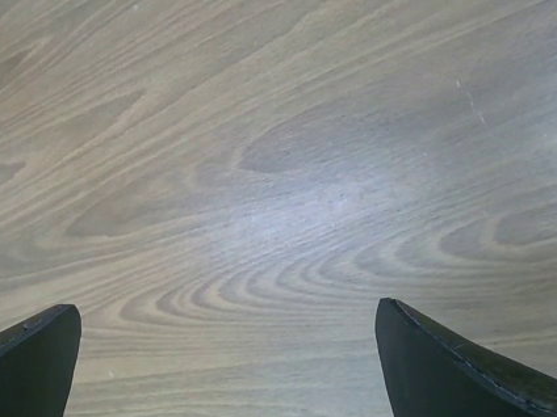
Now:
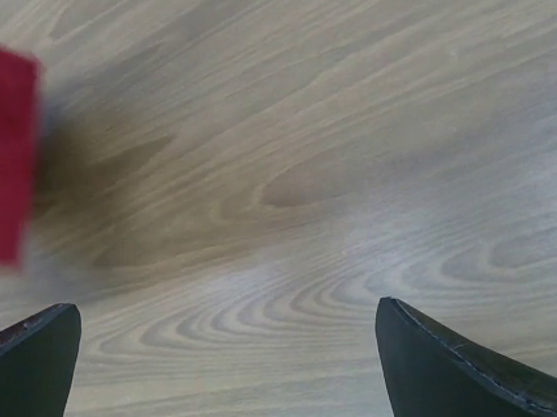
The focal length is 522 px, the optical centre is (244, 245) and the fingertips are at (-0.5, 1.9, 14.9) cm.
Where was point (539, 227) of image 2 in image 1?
[553, 199]
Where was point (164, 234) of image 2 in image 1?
[138, 201]
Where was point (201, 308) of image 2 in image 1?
[181, 283]
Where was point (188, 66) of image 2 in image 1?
[155, 9]
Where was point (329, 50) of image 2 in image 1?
out of view
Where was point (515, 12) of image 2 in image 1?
out of view
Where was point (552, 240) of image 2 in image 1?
out of view
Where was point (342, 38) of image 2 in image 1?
out of view
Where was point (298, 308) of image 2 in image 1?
[283, 285]
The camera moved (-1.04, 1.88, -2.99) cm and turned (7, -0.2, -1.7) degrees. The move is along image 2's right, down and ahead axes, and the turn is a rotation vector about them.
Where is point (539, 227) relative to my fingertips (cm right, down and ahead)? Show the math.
In image 1: (553, 199)
Lens distortion: small
With the camera's turn undone = (553, 199) rotated by (-7, 0.2, 1.7) degrees = (555, 272)
Shift in y = 272 - 227 = 45 px
Pixels from centre = 272 - 245 = 27 px
Depth = (focal length * move down - pixels from centre * move ahead) / shift = (522 * 1.88 - 27 * (-2.99)) / 45 = (981.36 - (-80.73)) / 45 = 1062.09 / 45 = 23.6 cm
Right of the camera ≈ 13.5 cm
Down from the camera ≈ -0.8 cm
From the fingertips = (right, down, depth) - fingertips = (13.5, -0.8, 23.6) - (-0.5, 1.9, 14.9) = (14.0, -2.7, 8.7) cm
Between the fingers? no
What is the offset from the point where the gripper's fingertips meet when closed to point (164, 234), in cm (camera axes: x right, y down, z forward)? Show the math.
In image 1: (138, 201)
Lens distortion: small
With the camera's turn undone = (138, 201) rotated by (-7, 0.2, 1.7) degrees = (141, 262)
Shift in y = 262 - 234 = 28 px
Pixels from centre = 262 - 245 = 17 px
Depth = (focal length * move down - pixels from centre * move ahead) / shift = (522 * 1.88 - 17 * (-2.99)) / 28 = (981.36 - (-50.83)) / 28 = 1032.19 / 28 = 36.9 cm
Right of the camera = (x - centre x) * depth / focal length = (164 - 244) * 36.9 / 522 = -5.7 cm
Down from the camera = (y - centre y) * depth / focal length = (234 - 245) * 36.9 / 522 = -0.8 cm
From the fingertips = (right, down, depth) - fingertips = (-5.7, -0.8, 36.9) - (-0.5, 1.9, 14.9) = (-5.2, -2.7, 22.0) cm
Between the fingers? no
